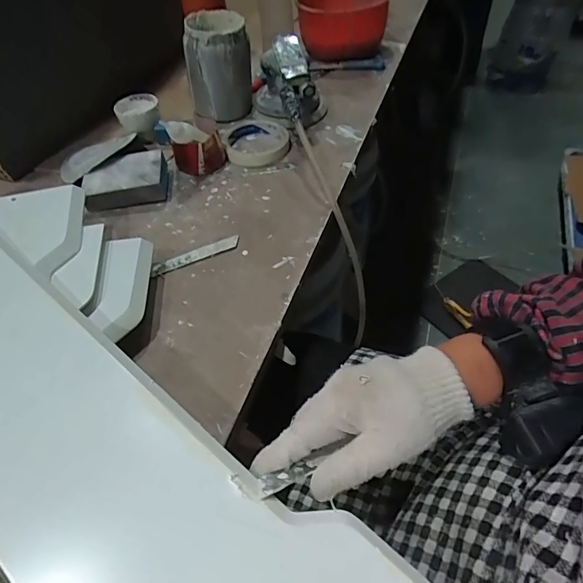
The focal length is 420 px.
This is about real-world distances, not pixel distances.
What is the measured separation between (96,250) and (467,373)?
0.35m

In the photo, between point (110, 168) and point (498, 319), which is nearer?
point (498, 319)

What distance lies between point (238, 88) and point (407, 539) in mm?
614

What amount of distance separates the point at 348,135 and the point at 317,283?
0.24m

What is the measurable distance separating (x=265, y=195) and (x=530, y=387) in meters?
0.36

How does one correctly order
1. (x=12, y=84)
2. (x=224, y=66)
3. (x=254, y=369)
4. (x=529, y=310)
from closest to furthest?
1. (x=529, y=310)
2. (x=254, y=369)
3. (x=224, y=66)
4. (x=12, y=84)

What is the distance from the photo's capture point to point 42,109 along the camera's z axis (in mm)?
947

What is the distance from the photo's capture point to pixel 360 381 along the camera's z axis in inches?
11.15

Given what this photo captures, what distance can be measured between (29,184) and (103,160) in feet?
0.42

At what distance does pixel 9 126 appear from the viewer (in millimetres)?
1004

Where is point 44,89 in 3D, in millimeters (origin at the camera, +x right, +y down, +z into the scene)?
(-538, -439, 906)

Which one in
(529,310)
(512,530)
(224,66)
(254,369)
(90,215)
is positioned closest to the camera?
(512,530)

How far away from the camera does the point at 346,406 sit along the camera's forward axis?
0.27 metres

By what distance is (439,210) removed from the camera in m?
1.80

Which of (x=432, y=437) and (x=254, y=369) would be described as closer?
(x=432, y=437)

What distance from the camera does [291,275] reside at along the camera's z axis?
0.44m

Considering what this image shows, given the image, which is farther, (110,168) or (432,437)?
(110,168)

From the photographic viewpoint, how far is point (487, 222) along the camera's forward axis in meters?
1.84

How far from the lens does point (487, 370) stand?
286 mm

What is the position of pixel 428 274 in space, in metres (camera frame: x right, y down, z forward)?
(0.511, -0.062, 1.557)

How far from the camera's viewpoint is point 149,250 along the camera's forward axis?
0.43 meters

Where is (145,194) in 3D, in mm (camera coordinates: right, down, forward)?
(-181, -120, 515)

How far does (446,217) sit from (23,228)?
5.645 ft
